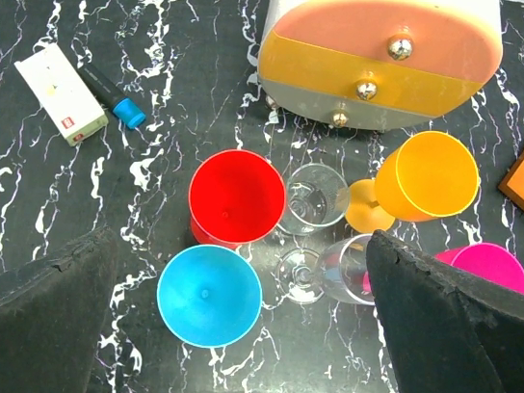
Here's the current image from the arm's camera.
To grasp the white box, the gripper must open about 5.5 cm.
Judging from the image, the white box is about 11.7 cm long.
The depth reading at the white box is 49.2 cm.
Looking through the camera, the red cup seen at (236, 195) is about 43.3 cm away.
